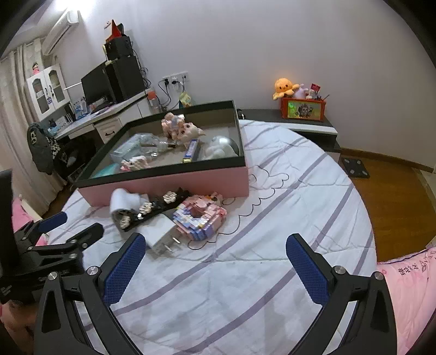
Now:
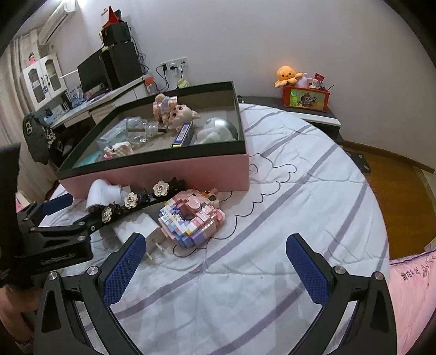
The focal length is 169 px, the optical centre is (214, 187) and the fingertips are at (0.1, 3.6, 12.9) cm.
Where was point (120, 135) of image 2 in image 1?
[134, 150]
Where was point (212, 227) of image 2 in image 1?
[218, 221]
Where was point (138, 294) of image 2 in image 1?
[158, 283]
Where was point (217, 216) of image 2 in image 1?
[220, 211]
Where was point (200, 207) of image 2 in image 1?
[206, 206]
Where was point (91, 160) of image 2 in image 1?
[109, 171]
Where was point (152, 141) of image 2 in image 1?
[163, 155]
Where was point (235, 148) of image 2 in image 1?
[236, 162]
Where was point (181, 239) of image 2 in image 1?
[195, 232]
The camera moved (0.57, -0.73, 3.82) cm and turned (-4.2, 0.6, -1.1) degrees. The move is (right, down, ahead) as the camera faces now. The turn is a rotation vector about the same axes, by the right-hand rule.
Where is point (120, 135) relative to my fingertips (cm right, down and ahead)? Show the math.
Match in image 1: (134, 150)
Lens distortion: too large to triangulate
Estimated depth: about 26.4 cm
Right of the camera: about -17.2 cm
Down from the camera: about -9.5 cm
Offset = (right, down, depth) - fingertips = (-17.2, -9.5, 26.4) - (0.1, 3.6, 12.9) = (-17.3, -13.1, 13.5) cm
Between the fingers? no
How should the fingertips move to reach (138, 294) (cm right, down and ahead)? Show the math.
Match in image 1: (158, 283)
Lens distortion: too large to triangulate
Estimated depth: about 11.4 cm
Right of the camera: about -6.7 cm
Down from the camera: about 9.4 cm
Offset = (right, down, depth) - fingertips = (-6.7, 9.4, 11.4) - (0.1, 3.6, 12.9) = (-6.8, 5.8, -1.5) cm
Between the fingers? no
